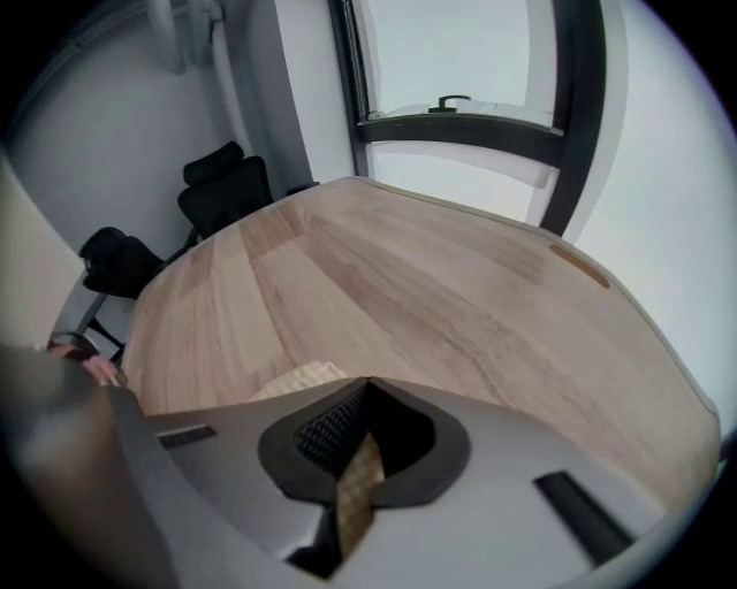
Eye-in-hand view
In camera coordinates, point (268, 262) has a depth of 24.0cm.
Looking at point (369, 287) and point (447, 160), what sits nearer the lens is point (369, 287).
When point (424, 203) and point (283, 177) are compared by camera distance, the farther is point (283, 177).
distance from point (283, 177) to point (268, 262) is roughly 122.2cm
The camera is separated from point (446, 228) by 24.2cm.
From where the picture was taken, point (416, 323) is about 14.4cm away.
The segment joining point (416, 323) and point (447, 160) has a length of 70.5cm.
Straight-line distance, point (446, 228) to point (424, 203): 10.7cm.
